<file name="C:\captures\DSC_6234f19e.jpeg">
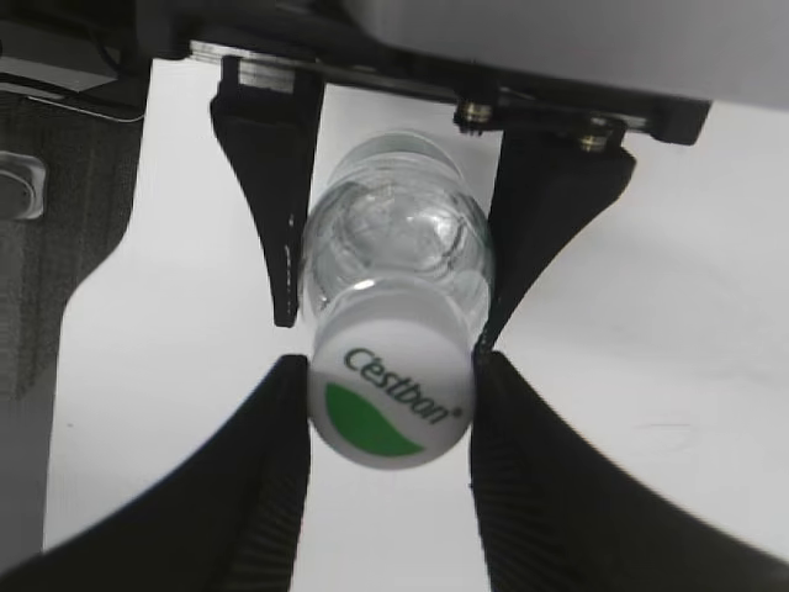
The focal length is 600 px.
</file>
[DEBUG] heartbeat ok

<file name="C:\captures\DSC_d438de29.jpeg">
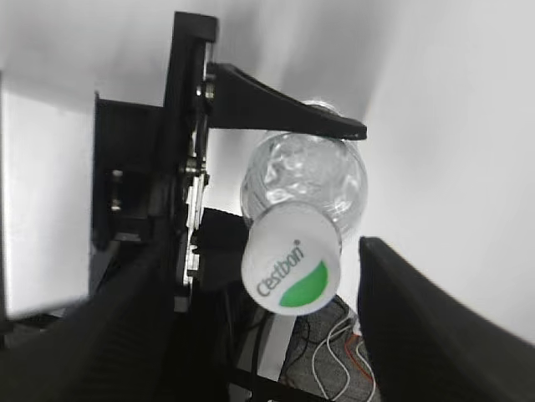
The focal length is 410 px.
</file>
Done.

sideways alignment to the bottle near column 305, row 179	right: 0.02 m
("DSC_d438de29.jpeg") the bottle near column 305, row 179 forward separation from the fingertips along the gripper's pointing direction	0.06 m
